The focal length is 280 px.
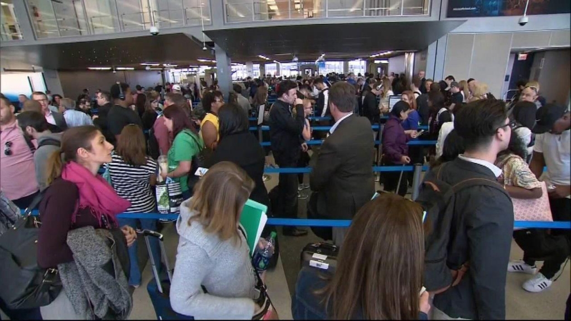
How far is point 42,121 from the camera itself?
2408mm

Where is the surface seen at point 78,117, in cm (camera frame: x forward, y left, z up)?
(393, 288, 59)

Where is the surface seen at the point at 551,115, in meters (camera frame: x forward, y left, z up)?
(0.69, -0.65, 0.11)

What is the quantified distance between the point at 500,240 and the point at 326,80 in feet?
36.8

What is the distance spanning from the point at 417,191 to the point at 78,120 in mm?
4285

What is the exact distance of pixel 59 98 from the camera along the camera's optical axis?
7.12 metres

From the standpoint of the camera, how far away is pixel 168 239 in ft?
10.8

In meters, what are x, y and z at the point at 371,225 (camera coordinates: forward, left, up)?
(0.93, -0.28, -0.21)

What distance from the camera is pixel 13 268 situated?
1334 millimetres

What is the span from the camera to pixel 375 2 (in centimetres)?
1244

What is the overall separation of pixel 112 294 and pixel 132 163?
1.33 m

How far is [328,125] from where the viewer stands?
6125 mm

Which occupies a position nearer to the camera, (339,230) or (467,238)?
(467,238)

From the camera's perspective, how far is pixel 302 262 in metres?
1.85

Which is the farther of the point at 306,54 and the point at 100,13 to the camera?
the point at 306,54

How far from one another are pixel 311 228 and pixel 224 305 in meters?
1.48

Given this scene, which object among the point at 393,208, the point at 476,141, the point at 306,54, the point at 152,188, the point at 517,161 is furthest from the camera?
the point at 306,54

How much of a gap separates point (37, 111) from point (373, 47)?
1368cm

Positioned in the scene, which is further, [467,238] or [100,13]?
[100,13]

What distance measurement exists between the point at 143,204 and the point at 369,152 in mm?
2054

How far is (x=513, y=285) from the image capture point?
252cm

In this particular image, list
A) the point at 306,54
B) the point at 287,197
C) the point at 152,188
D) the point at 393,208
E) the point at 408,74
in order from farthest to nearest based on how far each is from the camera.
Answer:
the point at 306,54 > the point at 408,74 > the point at 287,197 > the point at 152,188 > the point at 393,208

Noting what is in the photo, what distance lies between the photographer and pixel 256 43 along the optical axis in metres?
11.6
